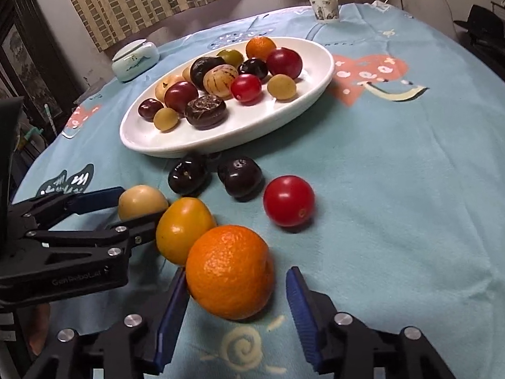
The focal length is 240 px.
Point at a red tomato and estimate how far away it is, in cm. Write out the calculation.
Location: (288, 200)
Edges: (289, 175), (289, 229)
Span in the image = 229 - 175 = 54 px
True span ≈ 3.0 cm
Distance from the camera = focal length · true span / span in the image = 240 · 3.0 / 54 = 13.3 cm
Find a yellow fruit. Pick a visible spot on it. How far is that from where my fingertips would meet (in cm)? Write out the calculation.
Where the fingertips would meet: at (242, 279), depth ≈ 12.9 cm
Yellow fruit: at (183, 230), depth ≈ 13.4 cm
Ahead = object depth - fingertip depth = 13.4 - 12.9 = 0.5 cm
Right of the fingertips ≈ -3.3 cm
Down from the fingertips ≈ -2.6 cm
Total distance = √(ahead² + right² + down²) = √(0.5² + (-3.3)² + (-2.6)²) = 4.2 cm
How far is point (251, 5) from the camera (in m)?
0.839
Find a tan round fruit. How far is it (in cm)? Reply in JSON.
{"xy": [142, 202], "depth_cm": 16.0}
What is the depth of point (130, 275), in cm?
16.0
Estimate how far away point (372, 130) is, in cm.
16.9
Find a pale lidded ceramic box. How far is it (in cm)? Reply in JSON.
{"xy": [136, 57], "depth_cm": 47.9}
